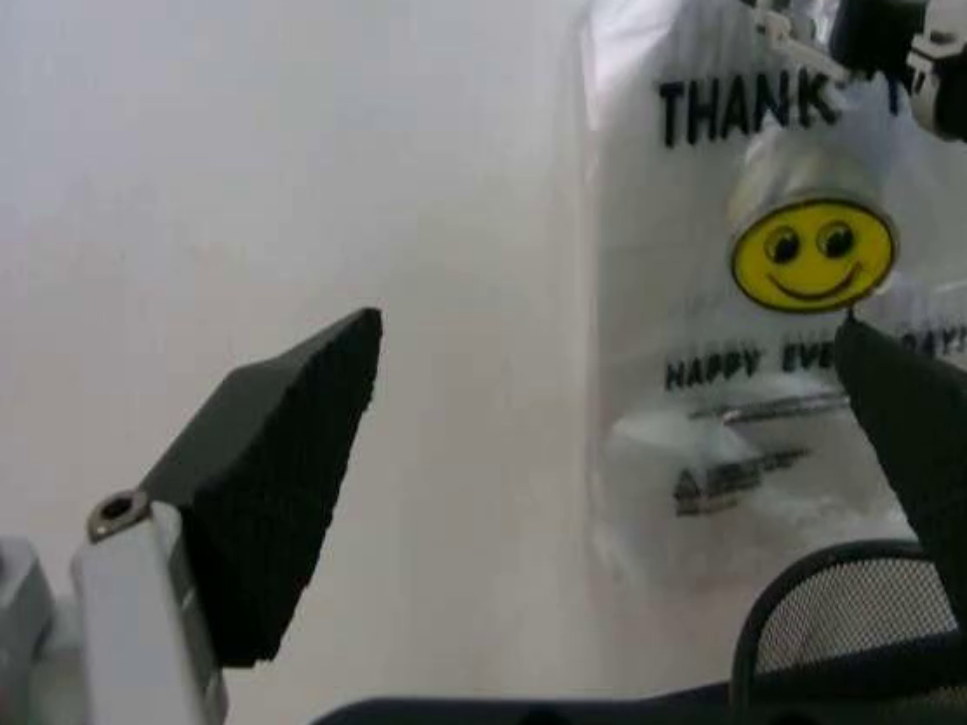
(1) Guess the length of the yellow smiley.
A. 0.740 m B. 0.210 m C. 0.112 m D. 0.394 m
Solution: C
(2) The yellow smiley — depth?
A. 0.194 m B. 0.389 m C. 0.780 m
Solution: B
